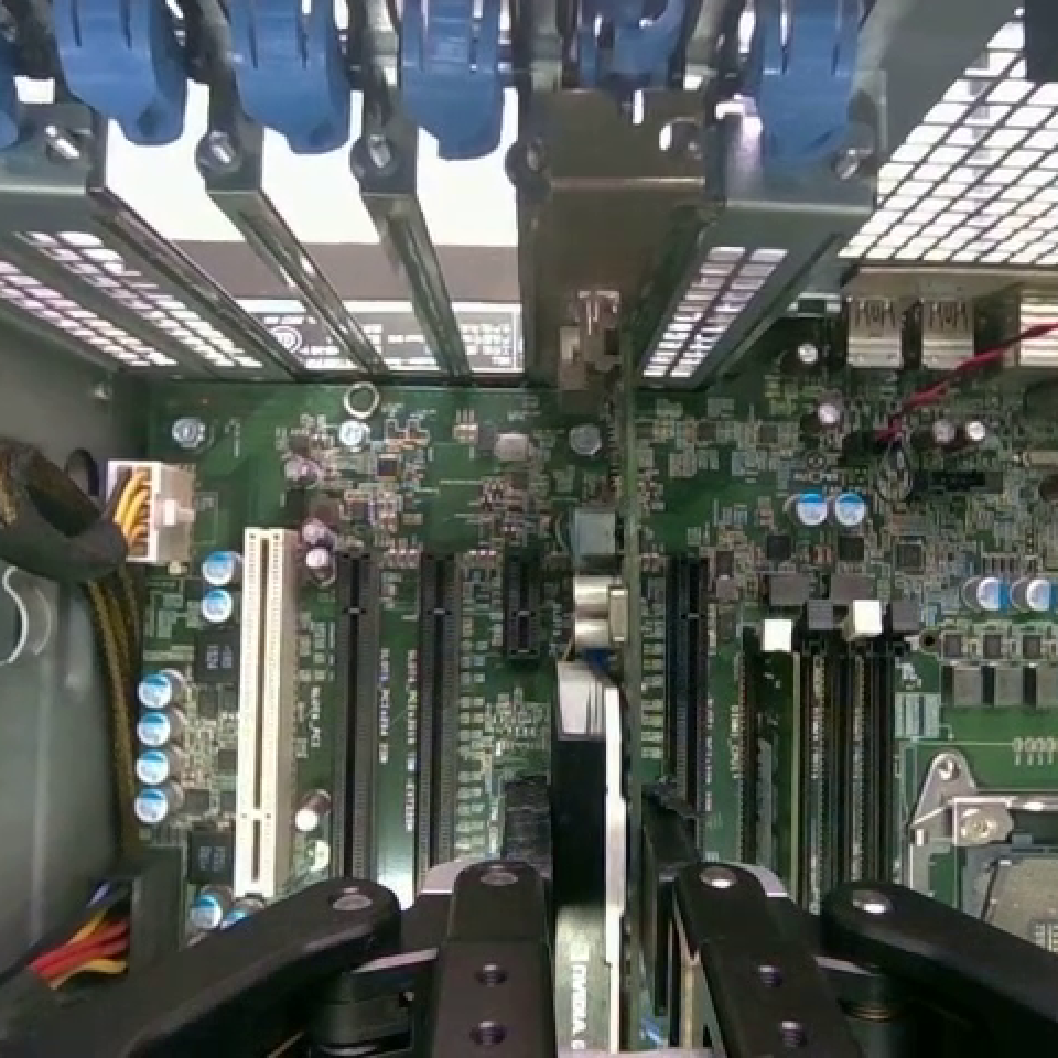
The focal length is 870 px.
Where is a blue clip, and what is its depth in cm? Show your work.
Location: (455, 67)
Opposite edges: (400, 80), (503, 80)
Apparent size = 503 - 400 = 103 px
Physical size ≈ 1.2 cm
Distance from the camera = focal length · physical size / apparent size = 870 · 1.2 / 103 = 10.1 cm
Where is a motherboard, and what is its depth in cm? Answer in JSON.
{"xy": [995, 486], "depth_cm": 22.2}
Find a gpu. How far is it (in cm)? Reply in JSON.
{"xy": [598, 750], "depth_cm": 13.7}
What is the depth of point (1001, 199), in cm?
15.6
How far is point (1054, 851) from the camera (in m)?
0.22
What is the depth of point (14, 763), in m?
0.18
